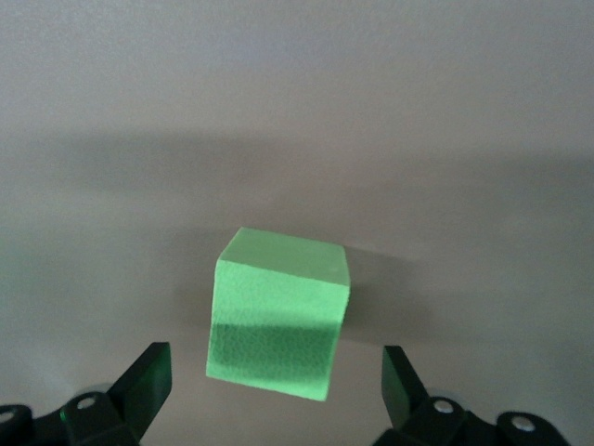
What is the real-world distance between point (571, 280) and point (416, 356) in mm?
102

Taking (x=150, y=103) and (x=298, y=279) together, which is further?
(x=150, y=103)

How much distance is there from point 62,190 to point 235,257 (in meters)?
0.130

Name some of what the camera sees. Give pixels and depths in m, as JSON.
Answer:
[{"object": "green block", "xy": [278, 314], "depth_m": 0.154}]

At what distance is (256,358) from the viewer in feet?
0.527

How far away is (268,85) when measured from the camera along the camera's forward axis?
0.177 m

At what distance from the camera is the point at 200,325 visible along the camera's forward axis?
24.4 centimetres

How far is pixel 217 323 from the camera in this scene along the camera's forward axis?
0.516 ft

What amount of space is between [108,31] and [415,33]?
14.6cm

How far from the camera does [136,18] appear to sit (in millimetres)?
170

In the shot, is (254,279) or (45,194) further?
(45,194)

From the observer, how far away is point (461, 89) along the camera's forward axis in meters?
0.170

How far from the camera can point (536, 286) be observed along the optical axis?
8.24 inches

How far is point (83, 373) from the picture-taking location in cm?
27.5

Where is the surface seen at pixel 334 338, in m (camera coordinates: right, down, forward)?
(0.015, 0.048, 0.156)

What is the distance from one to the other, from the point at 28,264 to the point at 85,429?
0.195m

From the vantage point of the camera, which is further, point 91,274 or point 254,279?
point 91,274

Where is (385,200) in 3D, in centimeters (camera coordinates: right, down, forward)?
(4.7, -1.5, 19.6)
